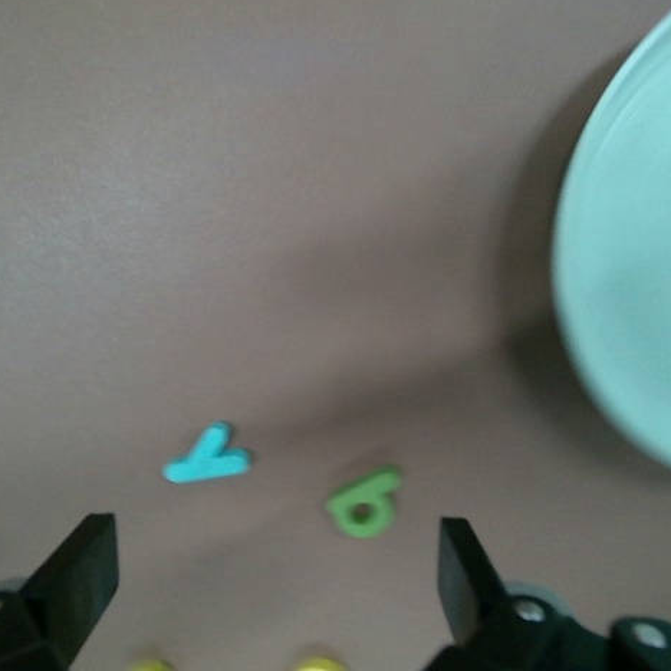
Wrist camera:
To line the hand up with the blue plate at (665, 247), how far left or right, and how far up or down, in cm?
right: 15.1 cm, up: 8.5 cm
